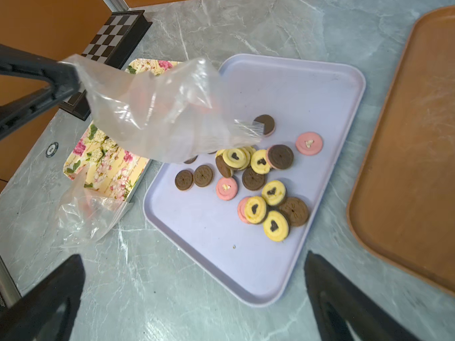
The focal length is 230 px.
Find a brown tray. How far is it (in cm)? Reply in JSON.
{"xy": [454, 151], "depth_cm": 22.6}
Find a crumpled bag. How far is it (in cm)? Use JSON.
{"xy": [89, 217], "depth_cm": 33.6}
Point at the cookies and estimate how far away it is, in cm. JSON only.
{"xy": [255, 182], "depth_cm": 29.4}
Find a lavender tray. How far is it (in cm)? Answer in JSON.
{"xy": [228, 265], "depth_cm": 27.2}
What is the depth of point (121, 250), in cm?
34.8
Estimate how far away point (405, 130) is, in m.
0.253
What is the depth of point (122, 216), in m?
0.368
